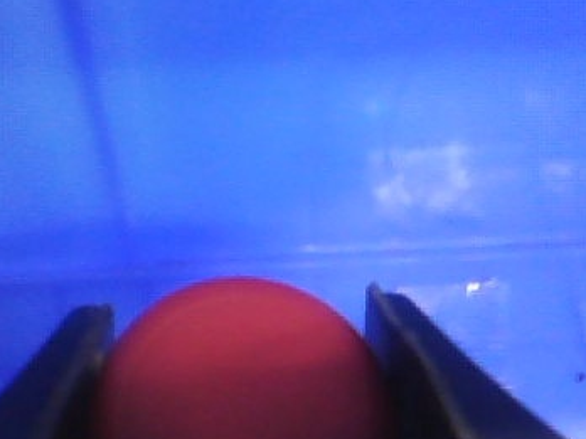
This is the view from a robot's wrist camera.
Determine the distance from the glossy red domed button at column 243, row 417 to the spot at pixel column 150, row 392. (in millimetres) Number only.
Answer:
11
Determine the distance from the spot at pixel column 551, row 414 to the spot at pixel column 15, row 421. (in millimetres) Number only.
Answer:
159
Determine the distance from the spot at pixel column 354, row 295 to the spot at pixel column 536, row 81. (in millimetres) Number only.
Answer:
83
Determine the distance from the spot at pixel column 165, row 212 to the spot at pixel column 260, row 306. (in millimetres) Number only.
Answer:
81
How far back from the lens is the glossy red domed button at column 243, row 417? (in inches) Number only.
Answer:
3.9
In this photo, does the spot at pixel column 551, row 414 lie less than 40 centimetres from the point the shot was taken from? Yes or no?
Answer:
Yes
